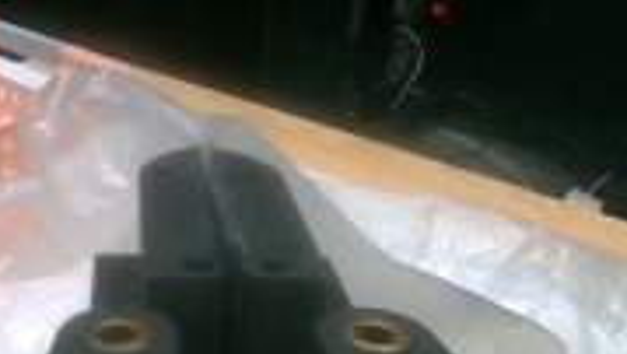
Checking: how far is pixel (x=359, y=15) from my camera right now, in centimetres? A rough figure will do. 187
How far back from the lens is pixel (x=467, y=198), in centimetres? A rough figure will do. 49
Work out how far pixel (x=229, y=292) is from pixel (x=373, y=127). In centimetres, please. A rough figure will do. 197
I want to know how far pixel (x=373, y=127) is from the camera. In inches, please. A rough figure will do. 80
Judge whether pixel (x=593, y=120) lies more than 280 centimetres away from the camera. Nope
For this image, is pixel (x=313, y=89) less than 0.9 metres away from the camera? Nope
